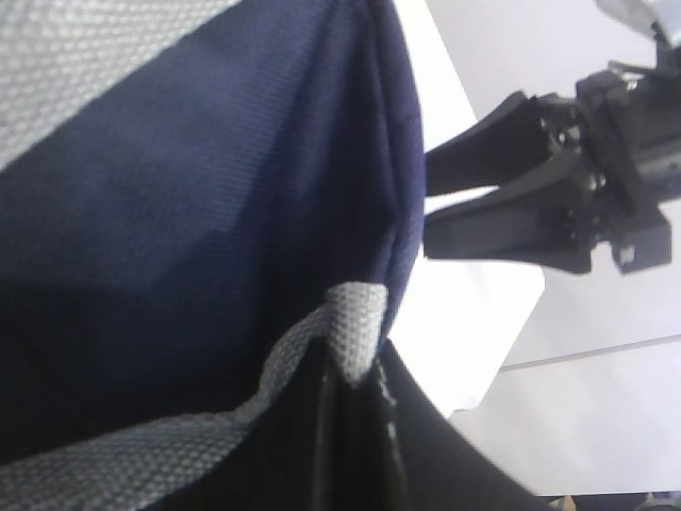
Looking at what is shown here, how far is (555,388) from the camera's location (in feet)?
4.113

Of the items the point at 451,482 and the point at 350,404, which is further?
the point at 350,404

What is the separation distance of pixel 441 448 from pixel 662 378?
126.5 centimetres

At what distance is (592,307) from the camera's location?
1089 millimetres

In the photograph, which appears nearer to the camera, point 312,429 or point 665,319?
point 312,429

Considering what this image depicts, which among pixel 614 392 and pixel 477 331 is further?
pixel 614 392

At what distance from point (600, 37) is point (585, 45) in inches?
0.84

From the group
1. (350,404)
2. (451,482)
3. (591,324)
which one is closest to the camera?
(451,482)

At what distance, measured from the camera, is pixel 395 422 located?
82 mm

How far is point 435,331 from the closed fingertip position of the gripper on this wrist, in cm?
44.1

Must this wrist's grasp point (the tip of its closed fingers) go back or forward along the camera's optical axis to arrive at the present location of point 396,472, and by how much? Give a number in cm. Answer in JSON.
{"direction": "back", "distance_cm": 5.1}

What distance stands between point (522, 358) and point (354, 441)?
1.254m

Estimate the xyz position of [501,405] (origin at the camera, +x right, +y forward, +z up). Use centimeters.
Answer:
(41.5, 135.7, -43.0)

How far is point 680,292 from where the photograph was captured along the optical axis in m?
0.995

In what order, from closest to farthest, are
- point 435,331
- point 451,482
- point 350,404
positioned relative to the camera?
point 451,482 < point 350,404 < point 435,331

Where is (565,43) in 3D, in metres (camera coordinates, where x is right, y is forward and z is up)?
(0.334, 0.785, 0.290)

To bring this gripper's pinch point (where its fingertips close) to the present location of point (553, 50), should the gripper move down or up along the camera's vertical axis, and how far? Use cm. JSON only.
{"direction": "up", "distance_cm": 31.9}

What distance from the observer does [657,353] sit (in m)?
1.093

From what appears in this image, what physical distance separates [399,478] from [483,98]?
88.8 cm

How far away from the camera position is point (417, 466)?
70 mm

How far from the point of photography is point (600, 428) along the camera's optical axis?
4.123 ft

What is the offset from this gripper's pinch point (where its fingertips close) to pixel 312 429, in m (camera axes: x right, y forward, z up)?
(-0.007, -0.041, 0.006)

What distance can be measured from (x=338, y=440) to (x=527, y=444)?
147.7cm

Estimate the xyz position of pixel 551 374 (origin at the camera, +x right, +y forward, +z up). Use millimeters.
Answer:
(496, 1238, -320)

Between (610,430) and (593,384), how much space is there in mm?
143

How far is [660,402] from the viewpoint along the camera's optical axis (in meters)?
1.151

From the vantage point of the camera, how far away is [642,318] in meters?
1.055
